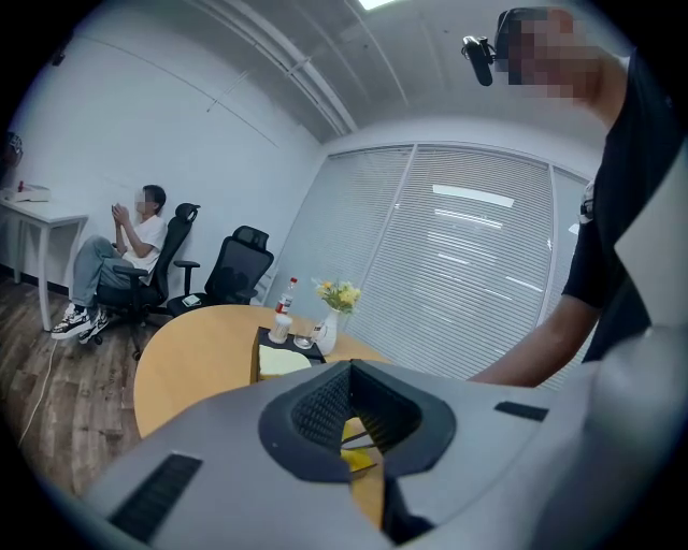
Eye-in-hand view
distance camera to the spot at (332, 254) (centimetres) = 136.7
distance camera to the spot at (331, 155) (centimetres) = 171.6
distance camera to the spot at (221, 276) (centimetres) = 123.4
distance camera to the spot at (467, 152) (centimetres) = 91.1
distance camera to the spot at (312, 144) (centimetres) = 174.4
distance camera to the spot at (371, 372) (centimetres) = 8.6
